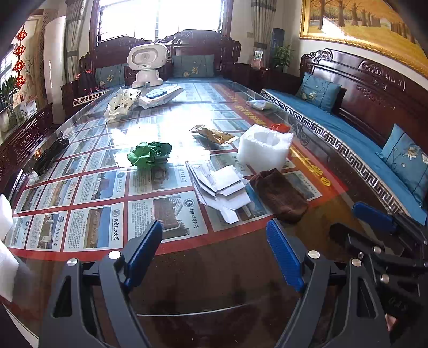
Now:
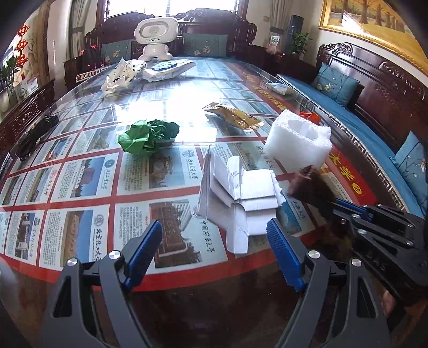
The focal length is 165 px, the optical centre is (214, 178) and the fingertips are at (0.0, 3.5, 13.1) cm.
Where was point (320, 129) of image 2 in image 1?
[282, 136]
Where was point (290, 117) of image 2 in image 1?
[257, 130]
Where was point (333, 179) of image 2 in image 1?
[300, 176]
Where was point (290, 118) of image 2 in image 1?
[256, 131]
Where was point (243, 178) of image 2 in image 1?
[215, 178]
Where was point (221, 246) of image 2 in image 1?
[203, 224]
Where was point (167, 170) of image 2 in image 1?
[164, 177]
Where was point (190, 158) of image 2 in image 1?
[180, 168]
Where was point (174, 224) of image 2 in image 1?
[170, 211]
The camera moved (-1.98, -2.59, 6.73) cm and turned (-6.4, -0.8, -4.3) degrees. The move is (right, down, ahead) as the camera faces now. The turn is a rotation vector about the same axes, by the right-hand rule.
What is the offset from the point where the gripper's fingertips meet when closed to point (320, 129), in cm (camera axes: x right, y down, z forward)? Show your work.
Same point in image 1: (282, 136)
Lens distortion: too large to triangulate
Estimated depth ≈ 19.8 cm
Right of the camera ≈ 15.4 cm
Down from the camera ≈ -7.2 cm
From the fingertips = (right, down, depth) − fingertips = (15.4, -7.2, 19.8) − (0.0, 3.5, 13.1) = (15.4, -10.7, 6.7) cm
Would the fingertips close on that exact spot? no
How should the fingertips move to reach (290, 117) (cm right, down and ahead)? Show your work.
Same point in image 1: (257, 130)
Lens distortion: too large to triangulate
Estimated depth ≈ 21.1 cm
Right of the camera ≈ 11.1 cm
Down from the camera ≈ -9.0 cm
From the fingertips = (right, down, depth) − fingertips = (11.1, -9.0, 21.1) − (0.0, 3.5, 13.1) = (11.1, -12.5, 8.0) cm
Would the fingertips close on that exact spot? no
